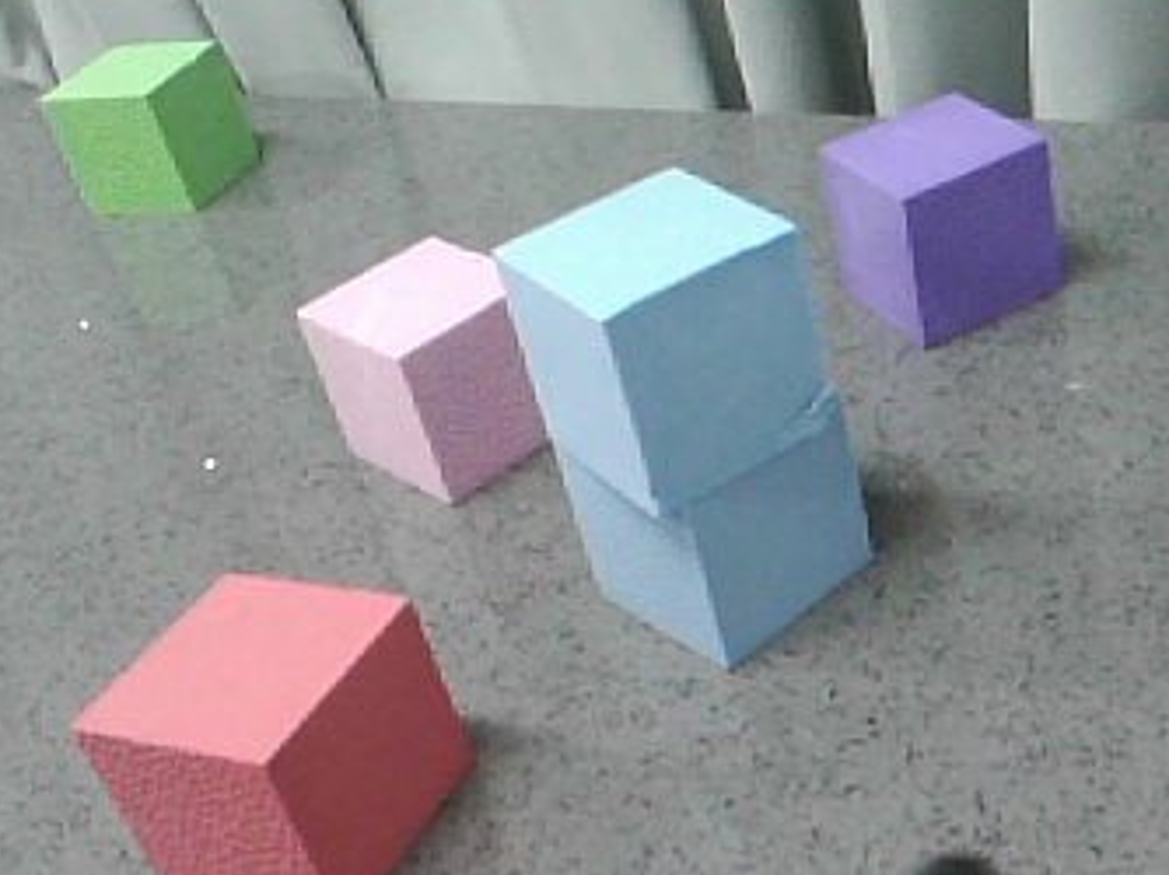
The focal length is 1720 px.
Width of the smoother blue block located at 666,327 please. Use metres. 0.082 m.
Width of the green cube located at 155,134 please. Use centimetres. 8.4 cm.
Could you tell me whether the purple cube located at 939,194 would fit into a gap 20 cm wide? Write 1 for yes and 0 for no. 1
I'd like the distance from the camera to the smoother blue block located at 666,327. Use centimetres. 42.8 cm.
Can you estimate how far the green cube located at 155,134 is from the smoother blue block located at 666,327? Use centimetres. 47.2 cm.
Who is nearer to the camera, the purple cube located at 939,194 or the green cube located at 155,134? The purple cube.
